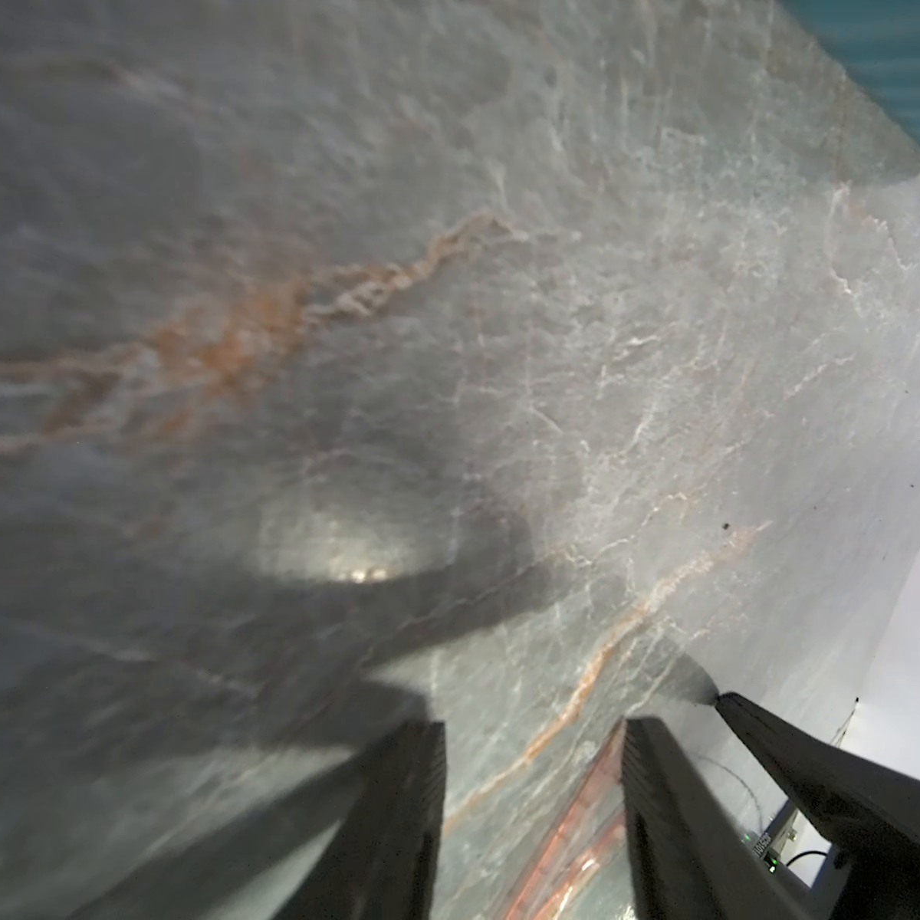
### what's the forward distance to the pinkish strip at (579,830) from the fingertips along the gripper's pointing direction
3.1 cm

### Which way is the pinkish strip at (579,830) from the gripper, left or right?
right

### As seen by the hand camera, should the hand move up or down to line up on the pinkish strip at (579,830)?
down

